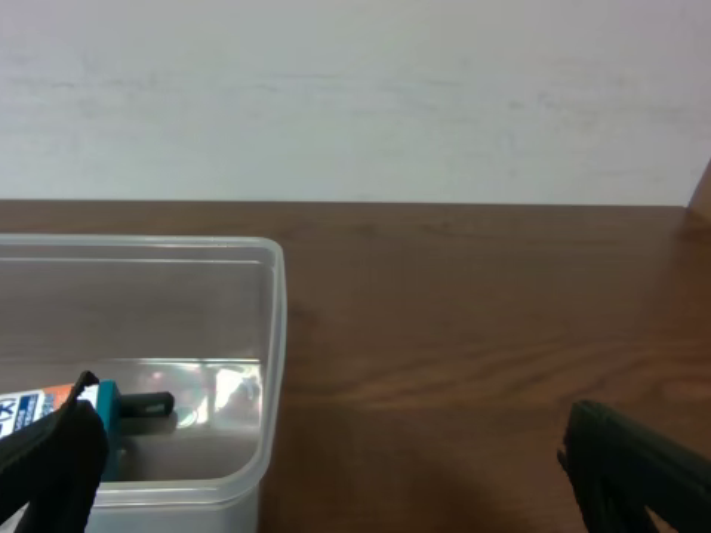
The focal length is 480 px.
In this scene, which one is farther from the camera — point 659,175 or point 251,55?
point 659,175

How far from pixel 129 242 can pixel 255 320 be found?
99mm

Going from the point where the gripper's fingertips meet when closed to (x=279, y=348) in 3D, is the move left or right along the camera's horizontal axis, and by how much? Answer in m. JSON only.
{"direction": "left", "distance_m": 0.032}

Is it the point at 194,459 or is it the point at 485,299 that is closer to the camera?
the point at 194,459

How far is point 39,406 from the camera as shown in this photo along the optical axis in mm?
244

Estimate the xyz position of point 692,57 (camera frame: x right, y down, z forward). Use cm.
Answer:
(39.5, -24.6, 57.9)

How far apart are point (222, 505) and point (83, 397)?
0.134m

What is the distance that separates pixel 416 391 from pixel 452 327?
8.5 cm

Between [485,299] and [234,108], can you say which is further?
[234,108]

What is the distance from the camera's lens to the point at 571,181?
2.120 feet

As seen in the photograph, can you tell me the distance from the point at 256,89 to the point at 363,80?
12.1cm

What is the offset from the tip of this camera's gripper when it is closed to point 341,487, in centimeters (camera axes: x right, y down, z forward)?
(-0.3, 9.2, 17.9)

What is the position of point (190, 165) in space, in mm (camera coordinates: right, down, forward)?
(-201, -123, 574)

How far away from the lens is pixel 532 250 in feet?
1.772

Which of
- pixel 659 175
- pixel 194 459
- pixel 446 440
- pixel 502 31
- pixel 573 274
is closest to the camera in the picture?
pixel 194 459

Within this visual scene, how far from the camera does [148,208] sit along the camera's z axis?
573mm

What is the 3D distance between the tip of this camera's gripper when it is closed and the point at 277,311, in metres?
0.167

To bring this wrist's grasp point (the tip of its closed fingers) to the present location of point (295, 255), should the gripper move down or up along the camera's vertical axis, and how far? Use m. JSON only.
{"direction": "up", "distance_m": 0.046}

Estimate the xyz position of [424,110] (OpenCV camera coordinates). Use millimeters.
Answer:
(81, -185, 574)

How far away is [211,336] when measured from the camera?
34.4cm

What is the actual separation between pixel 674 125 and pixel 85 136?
2.365 ft

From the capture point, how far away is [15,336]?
329mm

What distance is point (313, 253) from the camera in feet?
1.658

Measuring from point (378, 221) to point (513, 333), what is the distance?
0.750 feet

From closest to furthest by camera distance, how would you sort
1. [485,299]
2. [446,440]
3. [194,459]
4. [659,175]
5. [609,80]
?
[194,459] → [446,440] → [485,299] → [609,80] → [659,175]

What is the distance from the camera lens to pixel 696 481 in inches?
2.63

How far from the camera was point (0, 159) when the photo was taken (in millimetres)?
541
